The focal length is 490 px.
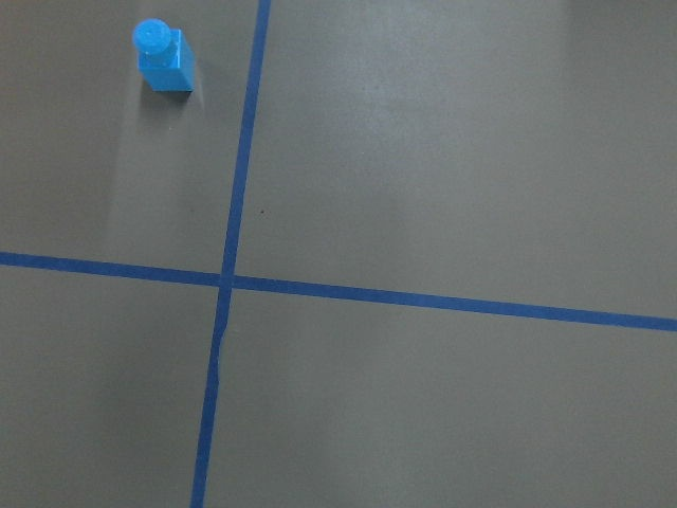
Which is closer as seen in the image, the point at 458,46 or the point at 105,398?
the point at 105,398

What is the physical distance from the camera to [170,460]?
14.24 inches

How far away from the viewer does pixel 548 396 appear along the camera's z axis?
1.245 feet

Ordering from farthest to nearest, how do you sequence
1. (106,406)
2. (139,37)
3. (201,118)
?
(201,118) → (106,406) → (139,37)

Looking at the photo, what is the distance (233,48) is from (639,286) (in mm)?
381

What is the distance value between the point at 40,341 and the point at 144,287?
86 millimetres

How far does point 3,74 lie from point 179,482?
1.139 feet

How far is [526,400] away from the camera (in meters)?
0.379

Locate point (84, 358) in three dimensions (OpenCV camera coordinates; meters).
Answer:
(-0.192, 0.080, 0.367)

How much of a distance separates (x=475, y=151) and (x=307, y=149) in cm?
13.7

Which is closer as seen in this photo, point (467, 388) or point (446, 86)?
point (467, 388)

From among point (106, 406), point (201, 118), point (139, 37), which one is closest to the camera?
point (139, 37)

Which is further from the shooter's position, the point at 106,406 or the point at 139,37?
the point at 106,406

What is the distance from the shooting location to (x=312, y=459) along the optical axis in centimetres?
36.7

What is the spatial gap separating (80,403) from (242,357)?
0.124 metres

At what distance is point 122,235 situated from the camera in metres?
0.379

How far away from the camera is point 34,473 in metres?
0.357

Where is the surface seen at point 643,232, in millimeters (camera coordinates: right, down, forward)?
(247, -16, 397)

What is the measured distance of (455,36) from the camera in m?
0.409

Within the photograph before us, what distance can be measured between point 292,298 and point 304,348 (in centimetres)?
3.9

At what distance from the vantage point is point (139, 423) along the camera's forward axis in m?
0.364

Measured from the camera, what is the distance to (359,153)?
0.394m

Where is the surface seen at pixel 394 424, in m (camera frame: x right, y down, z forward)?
(0.041, 0.131, 0.372)
